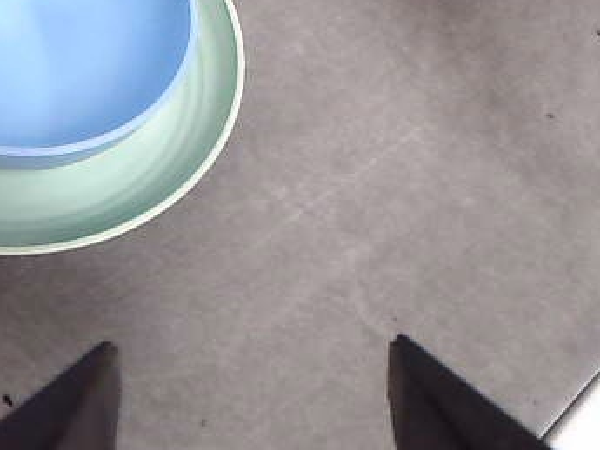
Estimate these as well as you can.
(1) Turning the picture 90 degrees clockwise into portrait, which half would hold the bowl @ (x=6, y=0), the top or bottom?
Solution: Top.
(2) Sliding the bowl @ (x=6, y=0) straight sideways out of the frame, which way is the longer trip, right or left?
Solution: Right.
